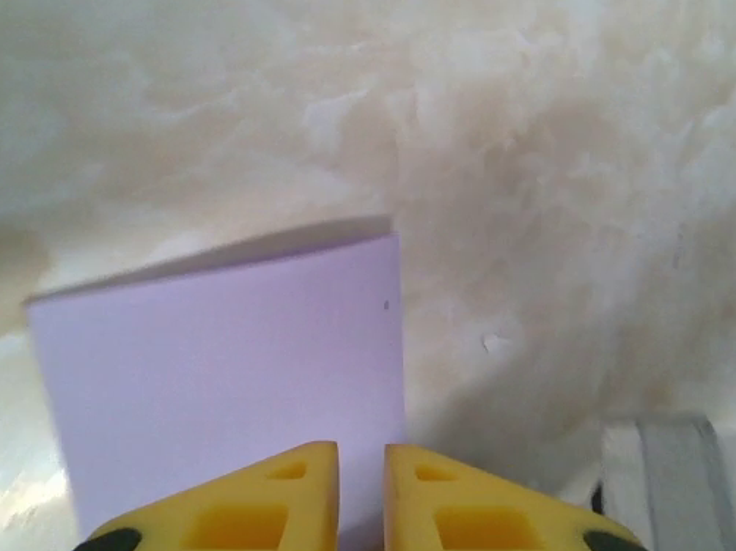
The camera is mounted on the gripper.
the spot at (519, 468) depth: 23.3 cm
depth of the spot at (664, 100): 23.6 cm
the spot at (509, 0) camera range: 18.2 cm
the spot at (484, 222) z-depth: 19.6 cm
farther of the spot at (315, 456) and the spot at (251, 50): the spot at (251, 50)
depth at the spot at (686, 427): 12.5 cm
